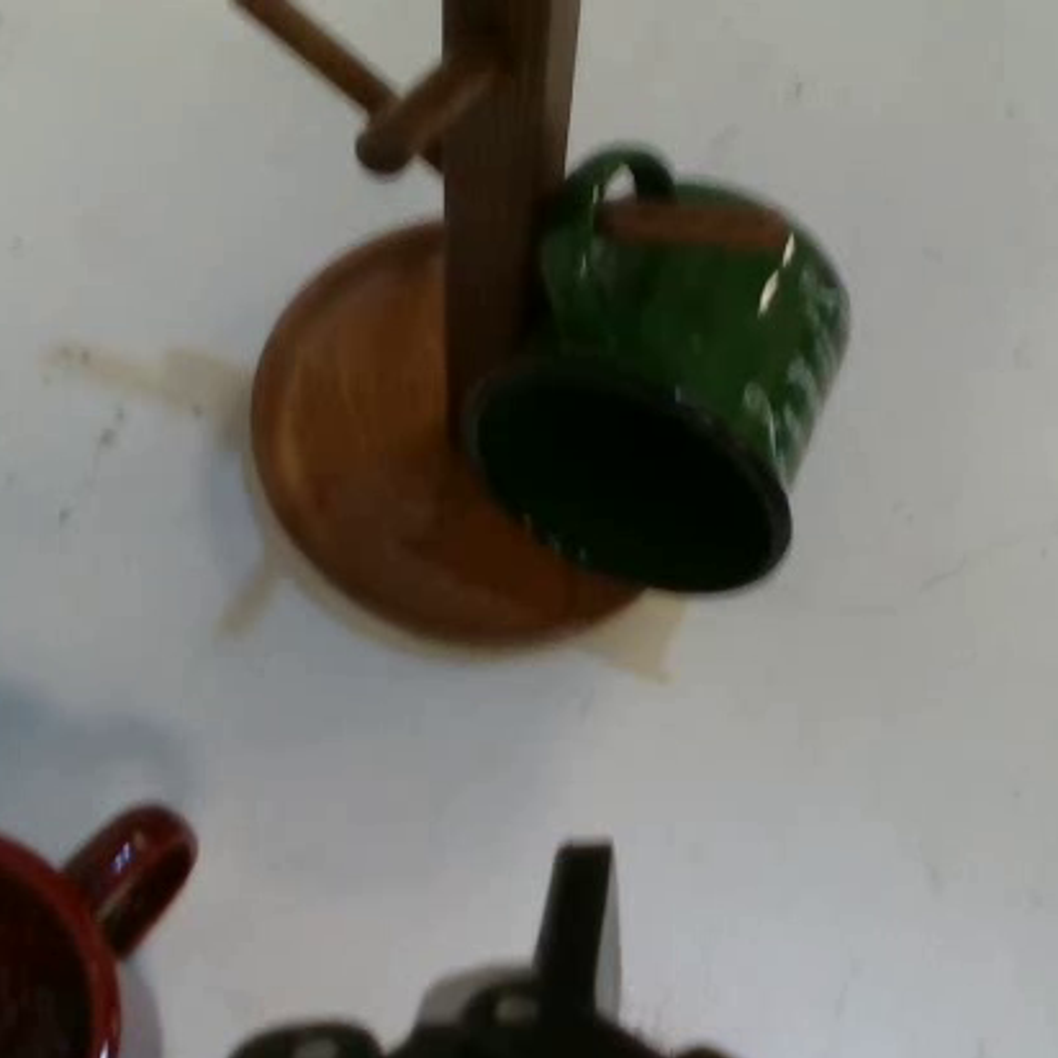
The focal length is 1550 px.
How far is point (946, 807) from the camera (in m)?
0.483
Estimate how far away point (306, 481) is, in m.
0.477
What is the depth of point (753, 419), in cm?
37.8
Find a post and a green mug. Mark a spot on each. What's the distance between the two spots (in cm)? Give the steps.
Post: pixel (507, 147), depth ~ 33.5 cm
Green mug: pixel (650, 435), depth ~ 42.4 cm
Gap in the image plane ~ 5.9 cm
Depth gap = 42.4 - 33.5 = 8.9 cm
Distance = sqrt(gap in the image plane**2 + depth gap**2) = sqrt(5.9**2 + 8.9**2) = 10.7 cm
